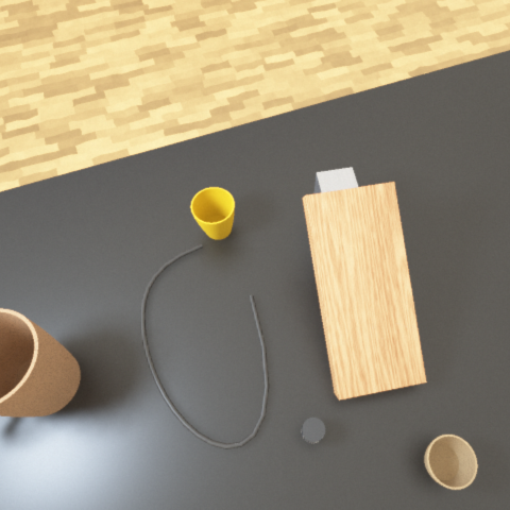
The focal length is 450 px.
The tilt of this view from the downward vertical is 26 deg.
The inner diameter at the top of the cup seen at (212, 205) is 4.9 centimetres.
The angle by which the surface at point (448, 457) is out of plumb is 89 deg.
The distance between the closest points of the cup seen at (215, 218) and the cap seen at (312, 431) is 24.2 centimetres.
